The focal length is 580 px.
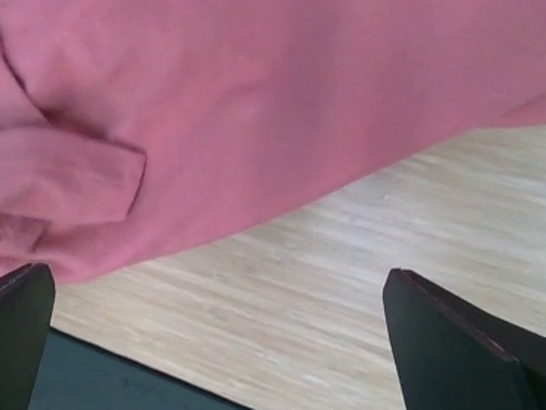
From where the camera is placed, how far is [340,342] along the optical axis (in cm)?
31.8

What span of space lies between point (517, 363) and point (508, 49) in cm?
19.8

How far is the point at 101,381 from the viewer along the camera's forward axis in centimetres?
37.2

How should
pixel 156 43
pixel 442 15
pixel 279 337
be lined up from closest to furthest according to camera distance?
1. pixel 442 15
2. pixel 156 43
3. pixel 279 337

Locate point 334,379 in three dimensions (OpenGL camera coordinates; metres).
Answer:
(0.034, -0.097, -0.325)

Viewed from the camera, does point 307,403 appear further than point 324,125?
Yes

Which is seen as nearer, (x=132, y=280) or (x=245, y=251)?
(x=245, y=251)

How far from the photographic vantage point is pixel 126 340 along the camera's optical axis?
0.361 m

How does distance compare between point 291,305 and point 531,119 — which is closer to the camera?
point 531,119

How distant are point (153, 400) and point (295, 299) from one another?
0.122m

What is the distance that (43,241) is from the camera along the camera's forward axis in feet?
1.126

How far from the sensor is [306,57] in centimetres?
27.7

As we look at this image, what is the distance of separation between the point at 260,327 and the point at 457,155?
0.142 m

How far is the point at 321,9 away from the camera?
26.8 centimetres

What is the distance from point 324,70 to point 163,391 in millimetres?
219

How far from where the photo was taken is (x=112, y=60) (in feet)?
1.041

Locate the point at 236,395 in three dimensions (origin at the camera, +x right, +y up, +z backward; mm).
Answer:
(-22, -114, -347)

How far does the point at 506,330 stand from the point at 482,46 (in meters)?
0.182

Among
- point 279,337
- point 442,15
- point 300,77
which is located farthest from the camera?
point 279,337

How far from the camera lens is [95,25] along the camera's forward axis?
1.035 ft

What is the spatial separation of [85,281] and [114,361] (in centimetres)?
5.9

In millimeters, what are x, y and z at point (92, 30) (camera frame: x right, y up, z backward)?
(-100, 97, -316)

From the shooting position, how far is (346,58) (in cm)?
27.1
